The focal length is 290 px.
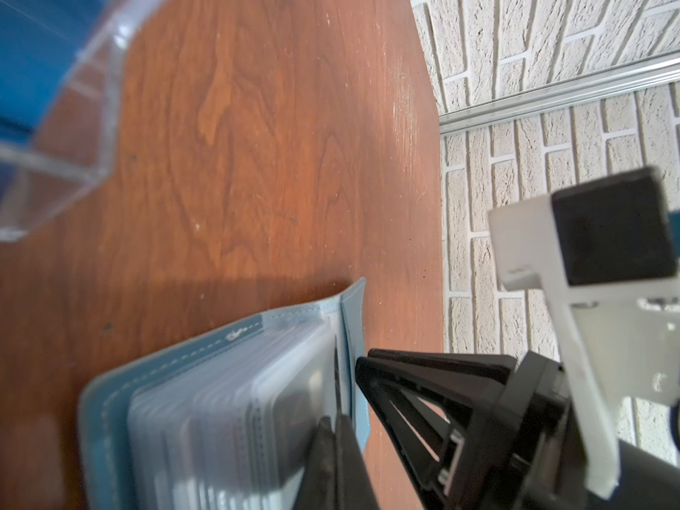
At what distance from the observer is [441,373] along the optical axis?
0.14 meters

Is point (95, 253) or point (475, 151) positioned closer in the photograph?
point (95, 253)

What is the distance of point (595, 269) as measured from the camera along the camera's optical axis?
0.294 ft

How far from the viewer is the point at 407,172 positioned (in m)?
0.35

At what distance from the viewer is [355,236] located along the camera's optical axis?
0.654 ft

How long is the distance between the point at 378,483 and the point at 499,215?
0.689 feet

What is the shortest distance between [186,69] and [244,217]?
46 mm

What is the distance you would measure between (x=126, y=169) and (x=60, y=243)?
0.073ft

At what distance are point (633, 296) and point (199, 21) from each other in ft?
0.51

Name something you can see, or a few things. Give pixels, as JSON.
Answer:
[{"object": "clear acrylic rack", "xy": [66, 145]}]

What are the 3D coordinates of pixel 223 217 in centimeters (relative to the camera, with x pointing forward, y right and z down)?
(9.9, -4.0, -1.2)

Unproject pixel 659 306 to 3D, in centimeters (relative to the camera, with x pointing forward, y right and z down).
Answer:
(8.8, 9.6, 1.4)

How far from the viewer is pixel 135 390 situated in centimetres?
6.8

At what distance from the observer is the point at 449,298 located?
0.62m

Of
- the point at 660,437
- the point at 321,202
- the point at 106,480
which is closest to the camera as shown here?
the point at 106,480

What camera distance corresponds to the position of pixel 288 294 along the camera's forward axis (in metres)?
0.13

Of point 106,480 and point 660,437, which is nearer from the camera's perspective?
point 106,480

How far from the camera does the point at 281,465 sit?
0.237 feet
